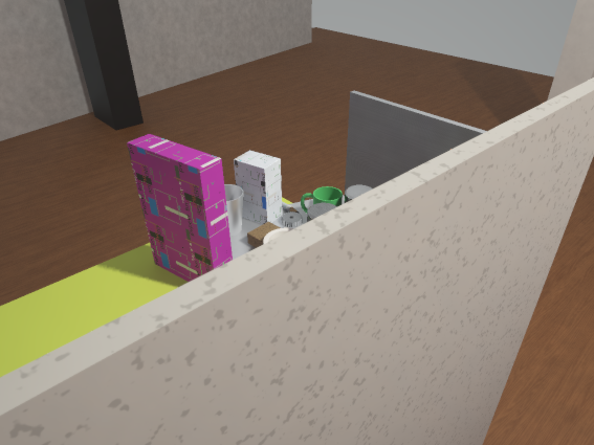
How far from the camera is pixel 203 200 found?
0.81 metres

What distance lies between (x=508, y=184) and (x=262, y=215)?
74.6 cm

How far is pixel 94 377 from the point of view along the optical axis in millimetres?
205

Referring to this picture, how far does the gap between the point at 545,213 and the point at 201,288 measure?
52.5 cm

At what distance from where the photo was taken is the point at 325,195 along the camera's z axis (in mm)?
1157

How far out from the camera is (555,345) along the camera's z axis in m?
1.65

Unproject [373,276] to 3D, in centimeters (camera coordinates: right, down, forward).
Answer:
(5.8, 4.1, 34.4)

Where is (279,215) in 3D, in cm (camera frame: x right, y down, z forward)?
(-4.6, -1.9, 118.5)

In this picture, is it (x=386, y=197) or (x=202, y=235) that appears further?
(x=202, y=235)

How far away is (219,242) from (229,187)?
272 mm

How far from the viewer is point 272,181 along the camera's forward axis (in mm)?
1112

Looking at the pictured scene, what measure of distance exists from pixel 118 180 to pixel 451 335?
257.7 centimetres

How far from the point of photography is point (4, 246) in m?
2.21

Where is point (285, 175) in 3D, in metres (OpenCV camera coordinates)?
(-0.071, -0.288, 2.806)

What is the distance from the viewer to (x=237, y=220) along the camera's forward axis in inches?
43.35

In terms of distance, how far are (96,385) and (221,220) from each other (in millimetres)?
665

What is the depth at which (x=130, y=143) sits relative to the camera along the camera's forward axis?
866mm

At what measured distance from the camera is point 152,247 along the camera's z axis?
3.285 ft

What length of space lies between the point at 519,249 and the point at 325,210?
47.8 centimetres
